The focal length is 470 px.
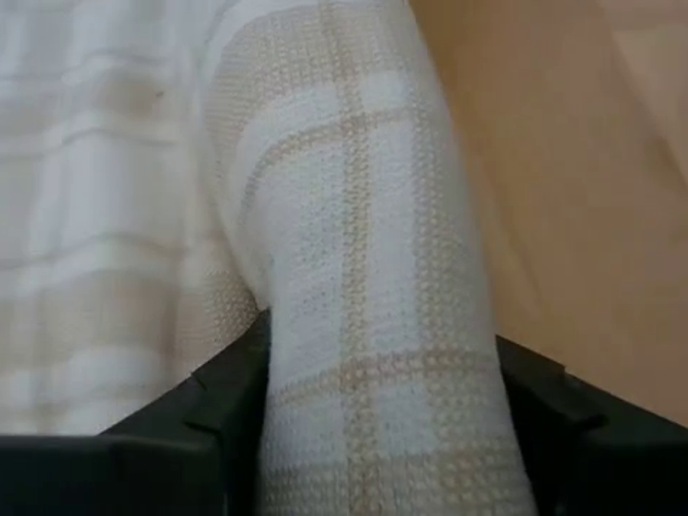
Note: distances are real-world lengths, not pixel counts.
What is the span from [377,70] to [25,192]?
0.102m

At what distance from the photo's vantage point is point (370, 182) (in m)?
0.080

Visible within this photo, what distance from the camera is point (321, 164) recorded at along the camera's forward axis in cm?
8.2

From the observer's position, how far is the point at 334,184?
8.1 centimetres

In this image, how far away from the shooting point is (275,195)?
8.7 centimetres

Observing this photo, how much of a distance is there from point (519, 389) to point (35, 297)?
0.357 ft

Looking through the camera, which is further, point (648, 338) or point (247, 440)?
point (648, 338)

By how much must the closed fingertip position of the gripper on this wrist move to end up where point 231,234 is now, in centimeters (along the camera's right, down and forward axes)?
(-3.1, -2.6, 0.2)

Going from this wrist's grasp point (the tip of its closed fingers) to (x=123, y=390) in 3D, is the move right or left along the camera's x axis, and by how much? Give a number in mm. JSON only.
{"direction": "left", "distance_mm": 51}

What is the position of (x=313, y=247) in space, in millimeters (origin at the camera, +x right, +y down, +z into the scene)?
(-5, -2, 79)

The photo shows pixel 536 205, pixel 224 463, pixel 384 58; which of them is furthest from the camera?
pixel 536 205

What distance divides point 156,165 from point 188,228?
2.3 cm

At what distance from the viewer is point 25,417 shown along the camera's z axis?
0.314ft

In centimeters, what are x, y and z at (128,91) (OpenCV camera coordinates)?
(-6.5, -5.0, 13.6)

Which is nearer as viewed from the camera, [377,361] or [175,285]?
[377,361]

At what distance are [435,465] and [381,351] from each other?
0.017 meters

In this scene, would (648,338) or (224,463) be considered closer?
(224,463)

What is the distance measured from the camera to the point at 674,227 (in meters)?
0.110

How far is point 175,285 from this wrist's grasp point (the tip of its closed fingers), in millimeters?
48

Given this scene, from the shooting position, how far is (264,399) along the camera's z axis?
0.078 meters

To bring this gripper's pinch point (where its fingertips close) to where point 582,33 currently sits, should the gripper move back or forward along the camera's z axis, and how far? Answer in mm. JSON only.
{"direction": "forward", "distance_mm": 26}

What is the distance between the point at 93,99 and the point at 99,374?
0.272 feet

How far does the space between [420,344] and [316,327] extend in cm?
1.7

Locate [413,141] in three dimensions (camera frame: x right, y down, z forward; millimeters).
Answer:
(12, -21, 83)

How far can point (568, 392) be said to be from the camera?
0.230 feet

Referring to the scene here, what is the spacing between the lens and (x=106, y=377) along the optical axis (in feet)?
0.319

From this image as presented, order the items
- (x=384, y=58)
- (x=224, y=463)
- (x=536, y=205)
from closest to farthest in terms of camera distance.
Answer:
(x=224, y=463)
(x=384, y=58)
(x=536, y=205)
